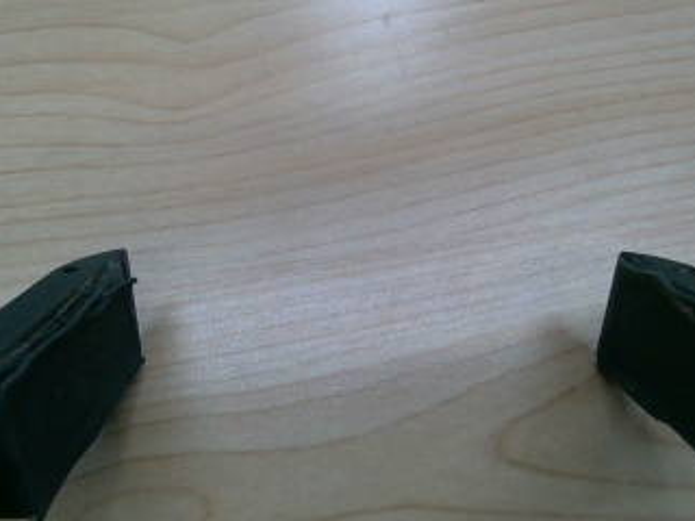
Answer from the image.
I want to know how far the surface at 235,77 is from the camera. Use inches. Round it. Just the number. 5
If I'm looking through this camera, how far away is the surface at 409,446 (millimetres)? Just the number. 96
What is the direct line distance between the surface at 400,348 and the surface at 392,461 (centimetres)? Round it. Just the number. 2
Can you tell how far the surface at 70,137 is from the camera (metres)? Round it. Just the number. 0.13
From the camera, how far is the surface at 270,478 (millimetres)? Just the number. 92
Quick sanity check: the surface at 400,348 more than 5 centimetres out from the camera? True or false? true
